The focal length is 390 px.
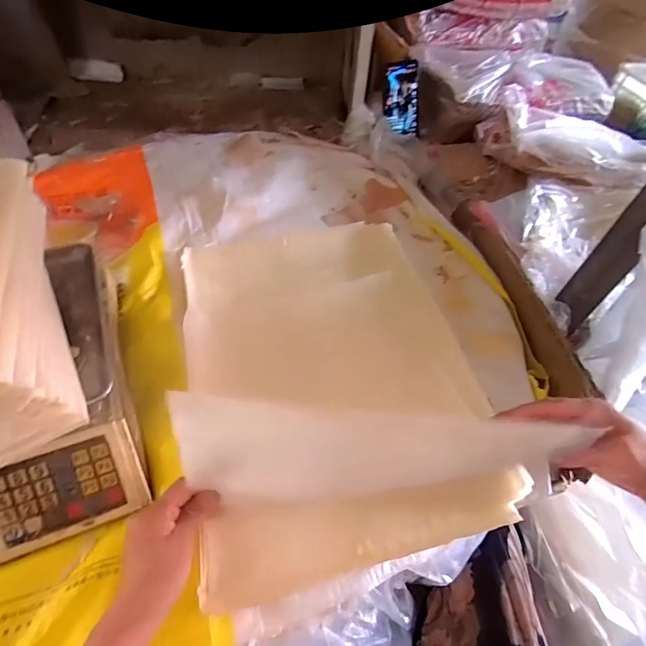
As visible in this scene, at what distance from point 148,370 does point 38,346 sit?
16.1cm

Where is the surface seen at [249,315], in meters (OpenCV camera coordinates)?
(-0.105, -0.011, 0.550)

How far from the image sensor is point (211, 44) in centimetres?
102.8

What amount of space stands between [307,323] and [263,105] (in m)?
0.759

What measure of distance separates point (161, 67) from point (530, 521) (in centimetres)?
138.5

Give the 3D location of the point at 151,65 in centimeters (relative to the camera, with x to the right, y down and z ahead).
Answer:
(-47.3, -71.3, 107.0)

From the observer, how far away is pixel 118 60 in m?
1.055

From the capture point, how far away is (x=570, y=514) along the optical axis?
65.4 cm

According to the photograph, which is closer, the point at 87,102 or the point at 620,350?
the point at 620,350

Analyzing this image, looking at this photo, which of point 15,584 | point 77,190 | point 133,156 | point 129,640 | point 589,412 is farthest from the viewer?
point 133,156

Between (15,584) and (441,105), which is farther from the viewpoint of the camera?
(441,105)

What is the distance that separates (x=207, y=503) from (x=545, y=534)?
0.602 meters

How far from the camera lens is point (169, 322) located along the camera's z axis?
538mm

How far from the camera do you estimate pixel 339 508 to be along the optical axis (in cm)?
42.1

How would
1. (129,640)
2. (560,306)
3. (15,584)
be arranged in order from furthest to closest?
(560,306) → (15,584) → (129,640)

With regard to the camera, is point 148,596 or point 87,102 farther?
point 87,102

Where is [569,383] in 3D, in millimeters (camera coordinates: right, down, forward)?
(301, 73, 471)

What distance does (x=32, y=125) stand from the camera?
0.896 m

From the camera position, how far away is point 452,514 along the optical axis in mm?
426

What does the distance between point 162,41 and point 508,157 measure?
94.6cm

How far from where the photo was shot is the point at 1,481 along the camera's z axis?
0.358m

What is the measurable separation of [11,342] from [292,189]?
549mm

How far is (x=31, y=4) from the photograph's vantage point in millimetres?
957
